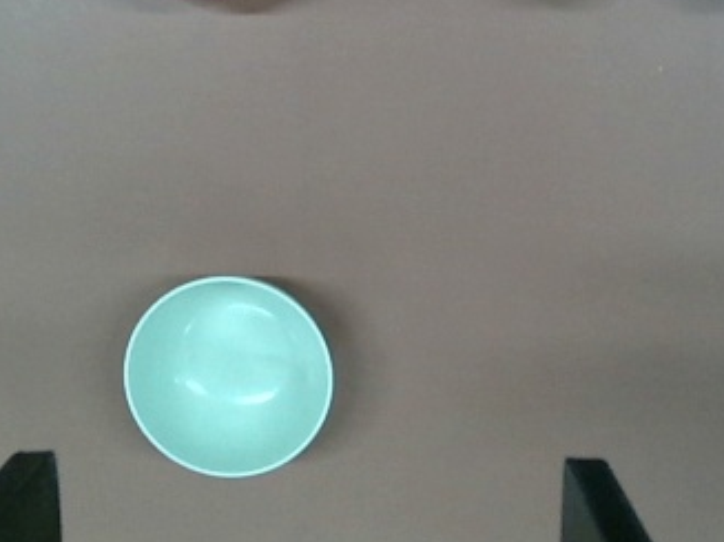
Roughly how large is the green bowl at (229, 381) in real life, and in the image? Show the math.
Real size ≈ 13.4 cm
Opposite edges: (125, 377), (331, 377)
Size in the image = 331 - 125 = 206 px
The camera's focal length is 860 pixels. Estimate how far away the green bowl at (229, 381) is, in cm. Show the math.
Depth = focal length × real size / size in the image = 860 × 13.4 / 206 = 55.9 cm
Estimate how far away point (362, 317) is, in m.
0.600
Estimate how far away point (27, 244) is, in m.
0.597
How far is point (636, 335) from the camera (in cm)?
59.9
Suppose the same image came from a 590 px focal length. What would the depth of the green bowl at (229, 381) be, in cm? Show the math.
Depth = focal length × real size / size in the image = 590 × 13.4 / 206 = 38.4 cm
